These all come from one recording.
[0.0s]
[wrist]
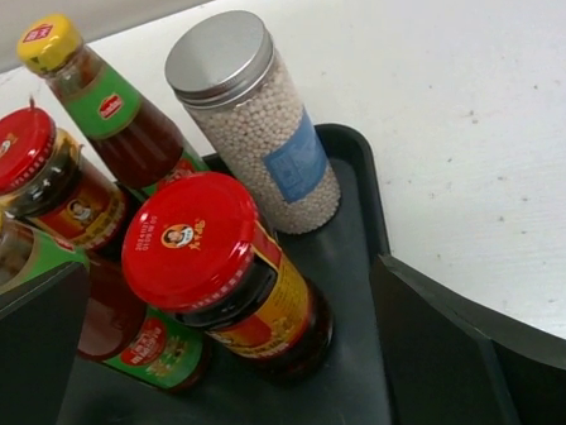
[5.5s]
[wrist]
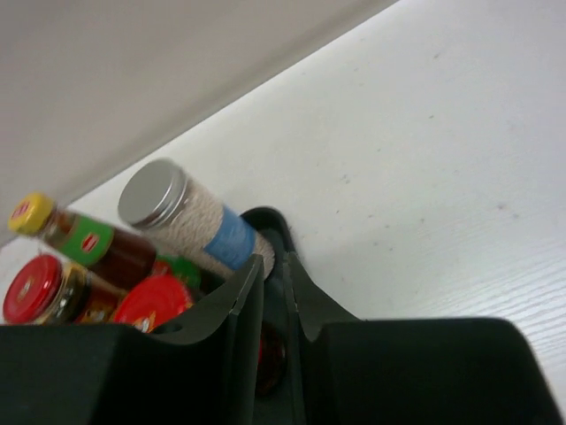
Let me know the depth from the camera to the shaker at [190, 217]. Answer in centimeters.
26.3 centimetres

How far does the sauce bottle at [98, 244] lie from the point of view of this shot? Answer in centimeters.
28.0 centimetres

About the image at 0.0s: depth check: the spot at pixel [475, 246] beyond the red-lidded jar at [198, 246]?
yes

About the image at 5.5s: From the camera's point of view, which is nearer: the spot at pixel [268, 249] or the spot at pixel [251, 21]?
the spot at pixel [268, 249]

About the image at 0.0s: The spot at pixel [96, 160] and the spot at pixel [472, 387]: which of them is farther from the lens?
the spot at pixel [96, 160]

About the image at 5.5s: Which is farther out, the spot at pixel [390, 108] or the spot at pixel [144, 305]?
the spot at pixel [390, 108]

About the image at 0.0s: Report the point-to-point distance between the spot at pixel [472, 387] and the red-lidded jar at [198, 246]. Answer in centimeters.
14.1 centimetres

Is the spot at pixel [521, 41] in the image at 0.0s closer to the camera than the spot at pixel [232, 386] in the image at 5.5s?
no

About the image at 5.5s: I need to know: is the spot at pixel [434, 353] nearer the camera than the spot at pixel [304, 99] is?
yes

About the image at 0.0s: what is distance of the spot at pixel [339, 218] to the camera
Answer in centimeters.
35.2 centimetres

